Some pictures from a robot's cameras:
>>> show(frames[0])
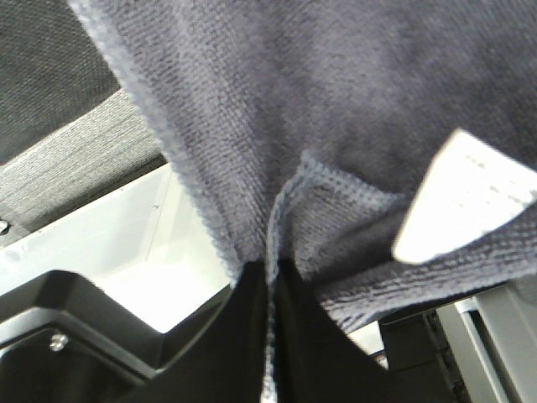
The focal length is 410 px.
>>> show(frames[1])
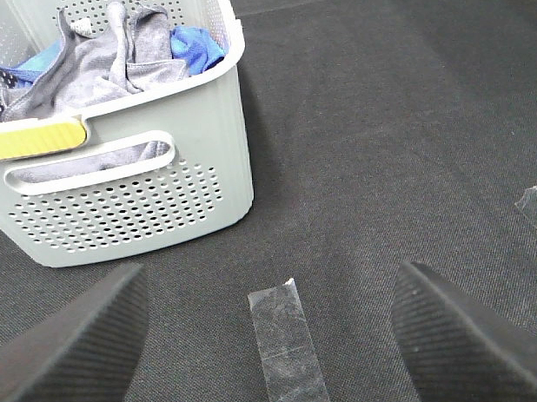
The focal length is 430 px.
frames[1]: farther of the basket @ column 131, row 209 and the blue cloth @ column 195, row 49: the blue cloth
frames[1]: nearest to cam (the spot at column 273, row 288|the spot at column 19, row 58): the spot at column 273, row 288
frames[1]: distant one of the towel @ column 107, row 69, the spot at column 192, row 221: the towel @ column 107, row 69
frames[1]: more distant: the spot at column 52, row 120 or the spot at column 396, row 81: the spot at column 396, row 81
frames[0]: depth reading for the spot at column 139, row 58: 13.1 cm
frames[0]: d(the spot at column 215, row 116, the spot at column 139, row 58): 3.0 cm
